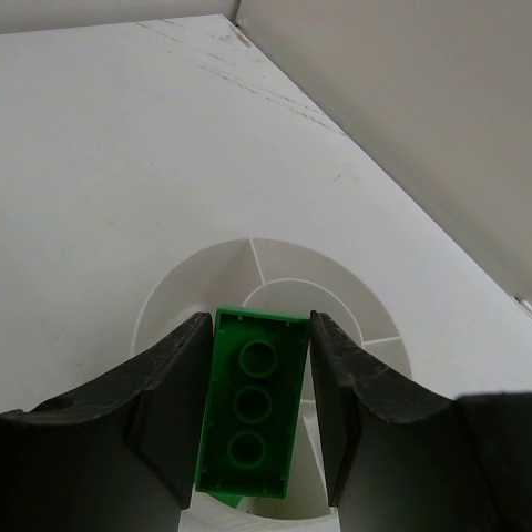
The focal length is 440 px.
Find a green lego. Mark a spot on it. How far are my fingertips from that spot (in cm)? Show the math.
Where the fingertips would meet: pixel (257, 319), depth ≈ 14.9 cm
Green lego: pixel (261, 348), depth ≈ 14.0 cm
Ahead = object depth − fingertip depth = 14.0 − 14.9 = -0.9 cm
Right of the fingertips ≈ 0.1 cm
Down from the fingertips ≈ 0.8 cm
Total distance = √(ahead² + right² + down²) = √((-0.9)² + 0.1² + 0.8²) = 1.2 cm
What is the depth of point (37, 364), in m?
0.268
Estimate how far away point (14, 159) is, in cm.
34.4
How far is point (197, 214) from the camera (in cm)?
37.1
